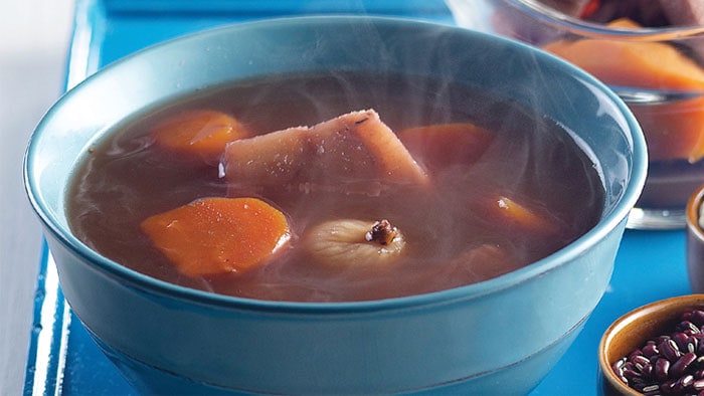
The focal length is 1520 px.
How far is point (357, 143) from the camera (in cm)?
42.8
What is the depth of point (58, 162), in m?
0.420
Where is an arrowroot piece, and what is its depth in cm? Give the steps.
Pixel: (325, 156)
Opposite edges: (222, 160), (409, 154)
Size in the image = sqrt((409 - 222)^2 + (160 - 154)^2) = 187 px
Actual size: about 5.3 cm
Distance = focal length * actual size / size in the image = 1520 * 5.3 / 187 = 43.1 cm
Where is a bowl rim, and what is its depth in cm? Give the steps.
Pixel: (350, 307)
Opposite edges: (33, 201), (642, 181)
Size in the image = sqrt((642 - 33)^2 + (201 - 181)^2) = 609 px
Actual size: about 14.3 cm
Distance = focal length * actual size / size in the image = 1520 * 14.3 / 609 = 35.7 cm
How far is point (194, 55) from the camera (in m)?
0.466
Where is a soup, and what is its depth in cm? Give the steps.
Pixel: (321, 209)
Opposite edges: (71, 193), (598, 185)
Size in the image = sqrt((598 - 71)^2 + (193 - 185)^2) = 527 px
Actual size: about 14.6 cm
Distance = focal length * actual size / size in the image = 1520 * 14.6 / 527 = 42.1 cm
